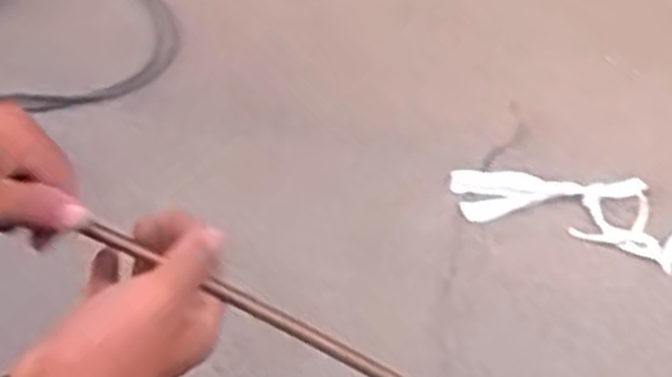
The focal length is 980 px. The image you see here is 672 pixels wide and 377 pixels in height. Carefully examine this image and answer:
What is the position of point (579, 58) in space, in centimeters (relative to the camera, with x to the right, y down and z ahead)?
(50.1, -26.8, 202.5)

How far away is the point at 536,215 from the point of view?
1774 millimetres

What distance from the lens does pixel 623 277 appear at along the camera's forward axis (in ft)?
5.593

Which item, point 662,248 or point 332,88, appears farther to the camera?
point 332,88

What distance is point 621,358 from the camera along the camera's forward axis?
5.269ft

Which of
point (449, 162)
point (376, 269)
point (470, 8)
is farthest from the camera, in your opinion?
point (470, 8)

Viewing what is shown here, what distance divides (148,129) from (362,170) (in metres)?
0.400

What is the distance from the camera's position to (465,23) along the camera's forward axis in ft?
6.662

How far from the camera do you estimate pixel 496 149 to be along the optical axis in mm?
1857

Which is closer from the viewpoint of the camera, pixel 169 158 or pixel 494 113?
pixel 169 158

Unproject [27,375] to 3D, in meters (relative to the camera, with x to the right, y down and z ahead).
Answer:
(-0.150, 0.091, 0.472)

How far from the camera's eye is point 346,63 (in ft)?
6.378

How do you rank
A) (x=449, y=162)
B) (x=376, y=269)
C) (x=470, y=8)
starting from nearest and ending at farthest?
(x=376, y=269)
(x=449, y=162)
(x=470, y=8)

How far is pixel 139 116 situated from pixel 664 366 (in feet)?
3.294

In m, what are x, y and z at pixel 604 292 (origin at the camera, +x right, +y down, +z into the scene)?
(0.454, 0.176, 1.678)

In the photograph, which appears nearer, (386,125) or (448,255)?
(448,255)

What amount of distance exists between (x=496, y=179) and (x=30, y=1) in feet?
3.287

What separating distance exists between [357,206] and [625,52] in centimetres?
70.7

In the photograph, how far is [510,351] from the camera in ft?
5.236

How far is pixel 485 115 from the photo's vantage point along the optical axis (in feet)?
6.249

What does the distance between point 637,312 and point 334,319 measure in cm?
51.0

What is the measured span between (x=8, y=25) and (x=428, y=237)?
0.933m

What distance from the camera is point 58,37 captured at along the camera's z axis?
6.284 feet
